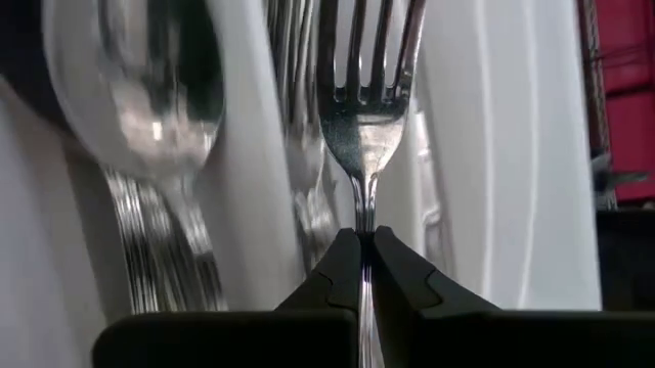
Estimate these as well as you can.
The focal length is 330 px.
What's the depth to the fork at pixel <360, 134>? It's about 3.7 inches away.
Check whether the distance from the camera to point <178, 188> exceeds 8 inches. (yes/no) no
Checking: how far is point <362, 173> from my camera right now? Close to 3.8 inches.
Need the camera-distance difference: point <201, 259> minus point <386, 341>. About 1.1 inches further away.
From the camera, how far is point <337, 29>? Maybe 3.6 inches.
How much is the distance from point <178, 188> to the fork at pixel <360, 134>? Somewhere around 2.2 inches.
